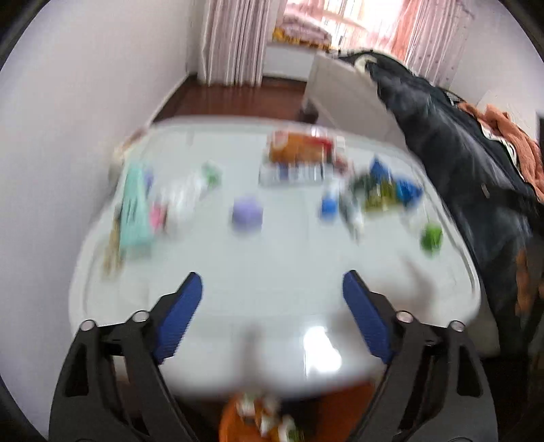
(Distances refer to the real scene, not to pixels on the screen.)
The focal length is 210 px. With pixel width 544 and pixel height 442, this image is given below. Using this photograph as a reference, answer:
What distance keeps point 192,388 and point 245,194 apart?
248mm

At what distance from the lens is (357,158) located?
399 millimetres

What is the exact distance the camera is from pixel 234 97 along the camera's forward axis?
139.1 cm

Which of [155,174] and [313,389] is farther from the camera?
[155,174]

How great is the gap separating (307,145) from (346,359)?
0.309m

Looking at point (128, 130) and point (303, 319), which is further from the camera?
point (128, 130)

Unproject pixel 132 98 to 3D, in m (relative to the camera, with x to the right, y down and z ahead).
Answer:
(-0.585, -0.510, 0.607)

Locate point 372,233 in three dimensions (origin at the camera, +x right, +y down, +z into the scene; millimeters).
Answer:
(145, 16, 286)

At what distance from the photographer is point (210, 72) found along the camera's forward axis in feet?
4.529

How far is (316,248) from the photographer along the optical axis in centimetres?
25.6

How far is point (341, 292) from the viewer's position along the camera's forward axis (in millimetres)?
223

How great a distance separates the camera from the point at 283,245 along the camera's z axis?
250 millimetres

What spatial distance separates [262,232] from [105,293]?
206 millimetres

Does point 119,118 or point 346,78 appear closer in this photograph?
point 119,118

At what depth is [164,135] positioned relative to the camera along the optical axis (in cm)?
34.8

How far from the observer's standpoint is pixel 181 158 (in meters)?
0.315

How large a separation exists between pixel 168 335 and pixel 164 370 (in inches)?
5.20

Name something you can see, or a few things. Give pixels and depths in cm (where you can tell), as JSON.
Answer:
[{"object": "orange bin", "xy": [258, 422]}, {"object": "white wall", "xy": [85, 119]}, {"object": "white table", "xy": [272, 258], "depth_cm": 23.7}]
